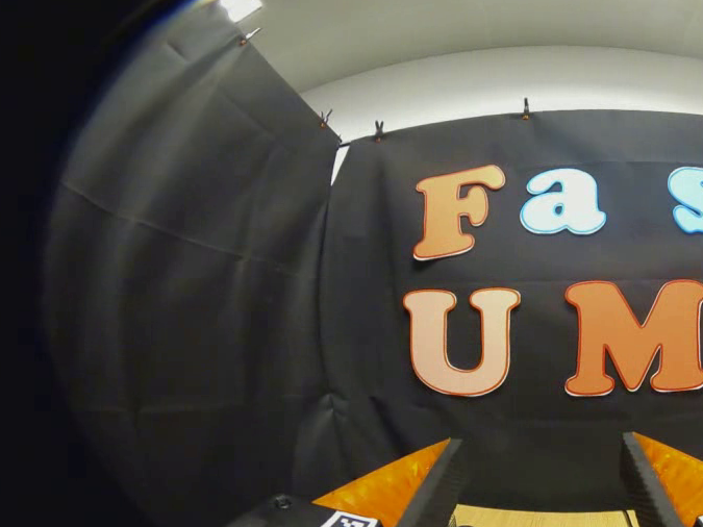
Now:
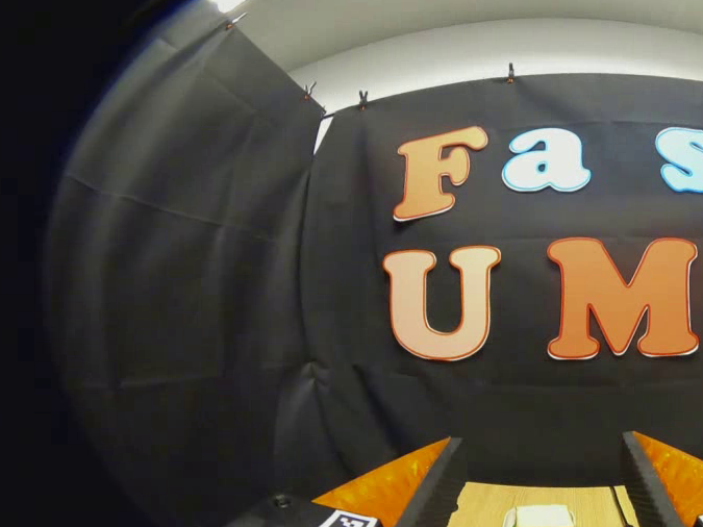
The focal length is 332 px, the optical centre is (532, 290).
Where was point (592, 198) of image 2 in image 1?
[607, 240]
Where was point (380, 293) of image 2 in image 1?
[400, 329]
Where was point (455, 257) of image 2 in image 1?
[475, 298]
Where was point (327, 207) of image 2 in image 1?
[346, 241]
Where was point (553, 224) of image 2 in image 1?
[570, 266]
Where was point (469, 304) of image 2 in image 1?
[489, 344]
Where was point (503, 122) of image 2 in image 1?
[520, 161]
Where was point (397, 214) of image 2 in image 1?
[417, 253]
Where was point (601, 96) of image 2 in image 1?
[614, 134]
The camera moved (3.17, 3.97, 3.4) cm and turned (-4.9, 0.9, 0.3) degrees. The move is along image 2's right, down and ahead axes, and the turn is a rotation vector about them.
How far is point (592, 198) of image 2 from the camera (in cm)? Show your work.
In image 1: (607, 240)
Lens distortion: too large to triangulate
Depth ~ 77.4 cm
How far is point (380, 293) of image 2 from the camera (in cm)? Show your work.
In image 1: (400, 329)
Lens distortion: too large to triangulate
Depth ~ 82.4 cm
